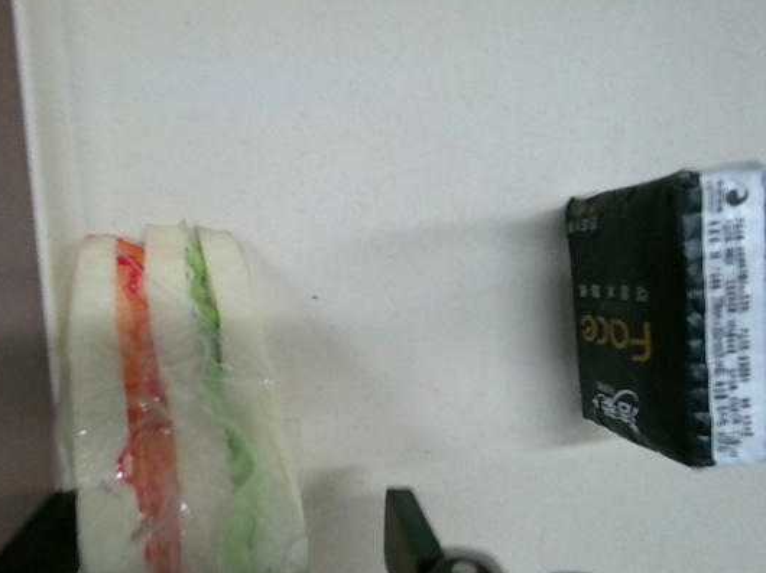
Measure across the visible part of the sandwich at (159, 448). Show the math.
Physical size ≈ 4.9 cm
Opposite edges: (71, 459), (283, 435)
Apparent size = √((283 - 71)² + (459 - 435)²) = 213 px
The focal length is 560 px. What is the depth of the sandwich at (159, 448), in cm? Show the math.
Depth = focal length × physical size / apparent size = 560 × 4.9 / 213 = 12.9 cm
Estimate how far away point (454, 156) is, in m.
0.184
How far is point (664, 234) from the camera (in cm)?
13.6
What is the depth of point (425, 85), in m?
0.182
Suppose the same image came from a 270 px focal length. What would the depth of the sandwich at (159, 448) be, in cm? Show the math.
Depth = focal length × physical size / apparent size = 270 × 4.9 / 213 = 6.2 cm
